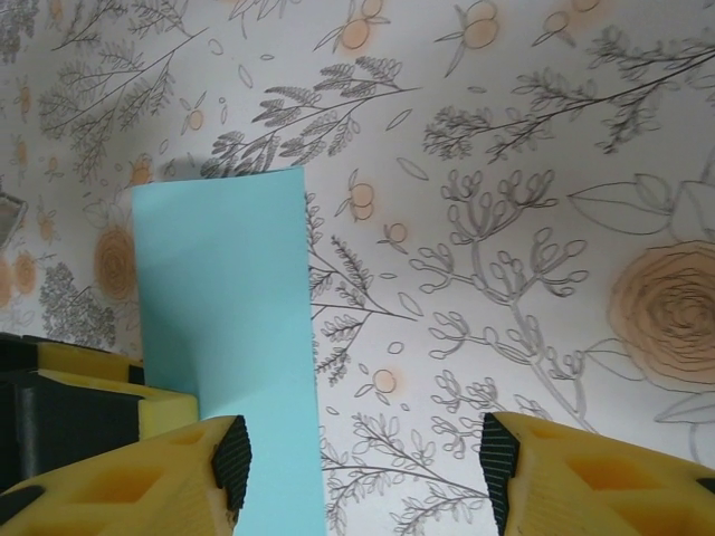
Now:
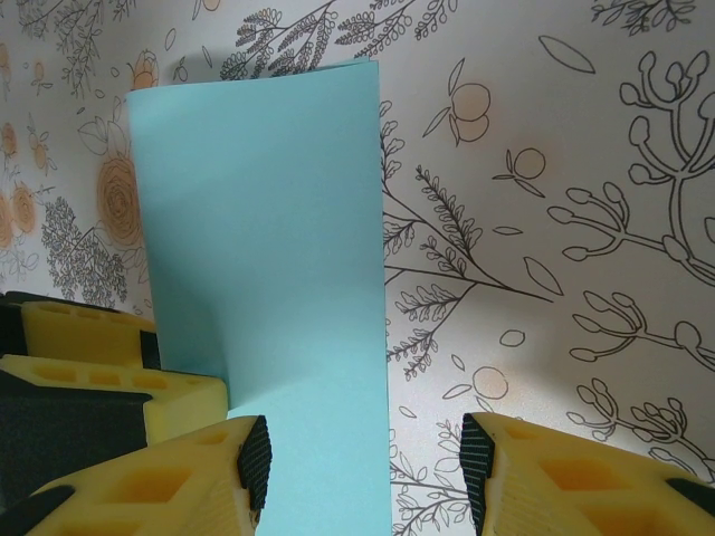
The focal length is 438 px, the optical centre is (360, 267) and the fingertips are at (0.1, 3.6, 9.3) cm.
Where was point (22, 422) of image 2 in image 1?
[57, 408]
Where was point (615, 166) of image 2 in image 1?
[443, 234]
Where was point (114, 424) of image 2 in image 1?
[117, 415]
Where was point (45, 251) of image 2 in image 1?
[41, 309]
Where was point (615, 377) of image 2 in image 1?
[456, 368]
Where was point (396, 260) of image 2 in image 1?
[320, 299]
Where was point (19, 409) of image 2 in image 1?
[55, 398]
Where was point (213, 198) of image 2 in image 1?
[193, 259]
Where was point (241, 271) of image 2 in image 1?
[212, 312]
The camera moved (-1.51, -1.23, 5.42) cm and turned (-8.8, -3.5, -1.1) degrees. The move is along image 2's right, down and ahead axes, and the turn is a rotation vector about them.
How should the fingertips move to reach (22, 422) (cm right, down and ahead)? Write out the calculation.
Match in image 1: (57, 408)
Lens distortion: small
Corrected for the turn = (57, 408) rotated by (8.8, 3.5, 1.1) degrees = (103, 328)
Disparity in y = 328 - 422 = -94 px
Pixels from centre = 328 - 267 = 61 px
Depth = (focal length · move down - pixels from centre · move ahead) / disparity = (438 · (-1.23) - 61 · 5.42) / (-94) = (-538.74 - 330.62) / (-94) = -869.36 / (-94) = 9.2 cm
Right of the camera ≈ -7.3 cm
Down from the camera ≈ 3.3 cm
Offset = (right, down, depth) - fingertips = (-7.3, 3.3, 9.2) - (0.1, 3.6, 9.3) = (-7.4, -0.3, -0.1) cm
Is that point where the fingertips would close? no
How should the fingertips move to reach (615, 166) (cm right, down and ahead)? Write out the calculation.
Match in image 1: (443, 234)
Lens distortion: small
Corrected for the turn = (443, 234) rotated by (8.8, 3.5, 1.1) degrees = (475, 166)
Disparity in x = 475 - 615 = -140 px
Pixels from centre = 475 - 360 = 115 px
Depth = (focal length · move right - pixels from centre · move ahead) / disparity = (438 · (-1.51) - 115 · 5.42) / (-140) = (-661.38 - 623.3) / (-140) = -1284.68 / (-140) = 9.2 cm
Right of the camera = (x - centre x) · depth / focal length = (615 - 360) · 9.2 / 438 = 5.4 cm
Down from the camera = (y - centre y) · depth / focal length = (166 - 267) · 9.2 / 438 = -2.1 cm
Offset = (right, down, depth) - fingertips = (5.4, -2.1, 9.2) - (0.1, 3.6, 9.3) = (5.3, -5.7, -0.1) cm
Is that point where the fingertips would close? no
